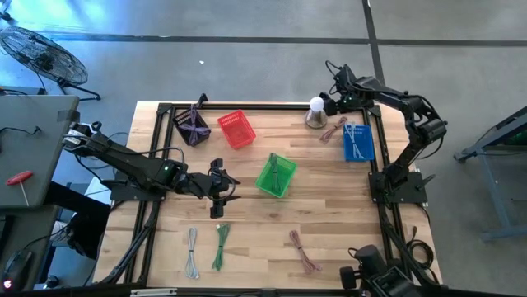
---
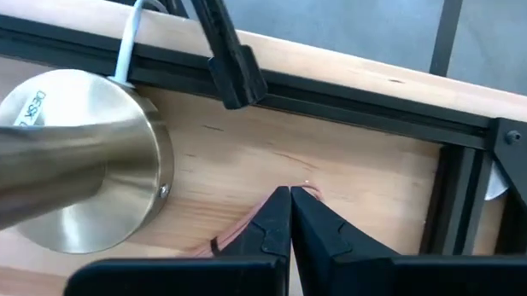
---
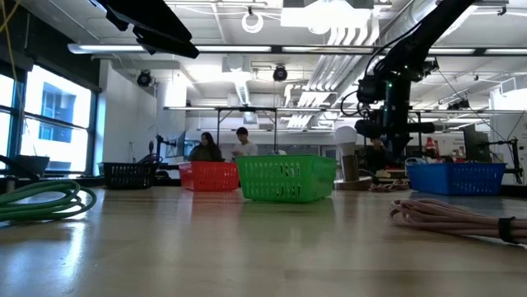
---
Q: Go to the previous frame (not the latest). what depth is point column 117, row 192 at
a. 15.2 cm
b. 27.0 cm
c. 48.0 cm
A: a
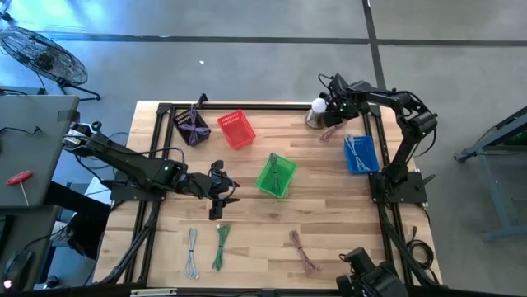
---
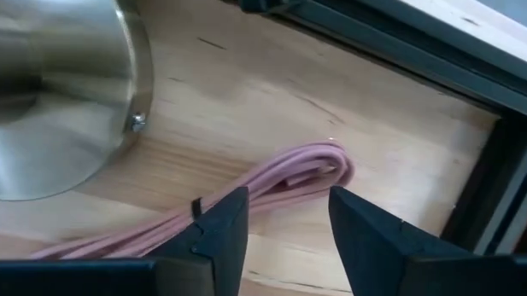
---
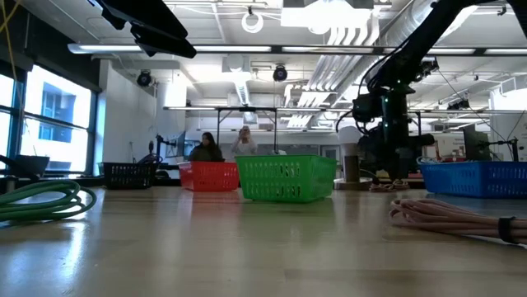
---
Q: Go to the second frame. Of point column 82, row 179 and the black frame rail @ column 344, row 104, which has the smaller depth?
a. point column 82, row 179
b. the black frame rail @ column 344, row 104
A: a
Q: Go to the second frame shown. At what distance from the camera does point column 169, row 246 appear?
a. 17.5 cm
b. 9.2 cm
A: a
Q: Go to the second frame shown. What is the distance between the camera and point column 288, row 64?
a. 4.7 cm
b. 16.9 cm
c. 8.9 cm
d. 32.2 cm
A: b
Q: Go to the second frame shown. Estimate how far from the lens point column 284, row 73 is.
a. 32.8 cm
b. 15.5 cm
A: b
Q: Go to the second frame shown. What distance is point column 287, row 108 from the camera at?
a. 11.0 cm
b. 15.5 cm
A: b
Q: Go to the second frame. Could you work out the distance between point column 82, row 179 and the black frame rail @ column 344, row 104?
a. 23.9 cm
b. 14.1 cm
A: b
